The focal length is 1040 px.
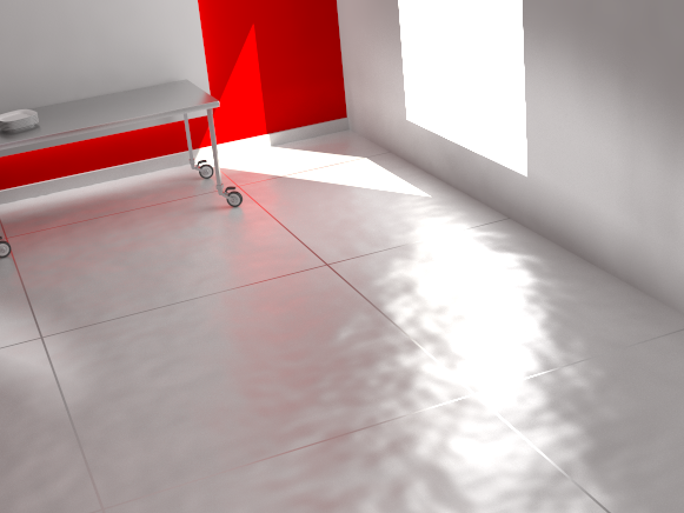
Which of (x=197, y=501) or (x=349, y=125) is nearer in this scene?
(x=197, y=501)

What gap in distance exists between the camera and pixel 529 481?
3678 mm

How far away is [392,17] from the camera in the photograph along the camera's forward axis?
661cm

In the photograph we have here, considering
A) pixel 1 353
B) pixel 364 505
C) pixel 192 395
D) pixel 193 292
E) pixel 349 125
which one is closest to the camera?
pixel 364 505

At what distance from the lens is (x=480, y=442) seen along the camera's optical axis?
391cm

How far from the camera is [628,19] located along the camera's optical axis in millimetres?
4506

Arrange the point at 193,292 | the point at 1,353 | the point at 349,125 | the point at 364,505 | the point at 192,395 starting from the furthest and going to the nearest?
the point at 349,125
the point at 193,292
the point at 1,353
the point at 192,395
the point at 364,505

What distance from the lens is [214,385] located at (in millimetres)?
4446

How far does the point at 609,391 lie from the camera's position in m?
4.16

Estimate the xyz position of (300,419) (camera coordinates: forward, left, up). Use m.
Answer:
(4.15, 0.16, -0.64)

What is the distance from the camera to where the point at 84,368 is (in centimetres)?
468

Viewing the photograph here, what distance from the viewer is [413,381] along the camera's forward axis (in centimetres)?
434

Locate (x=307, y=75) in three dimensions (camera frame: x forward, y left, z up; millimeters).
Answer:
(7477, 246, 1305)

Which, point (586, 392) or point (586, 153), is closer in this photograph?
point (586, 392)

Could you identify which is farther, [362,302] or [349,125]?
[349,125]

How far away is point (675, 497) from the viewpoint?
3.55 m

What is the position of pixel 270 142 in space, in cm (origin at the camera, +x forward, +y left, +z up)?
(752, 52, 82)

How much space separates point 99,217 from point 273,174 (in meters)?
1.20

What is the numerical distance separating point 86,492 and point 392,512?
3.68ft

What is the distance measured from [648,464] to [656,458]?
0.05 m

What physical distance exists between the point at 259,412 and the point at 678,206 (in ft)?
6.47

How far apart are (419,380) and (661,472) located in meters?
1.05

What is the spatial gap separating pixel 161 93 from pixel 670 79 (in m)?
3.27
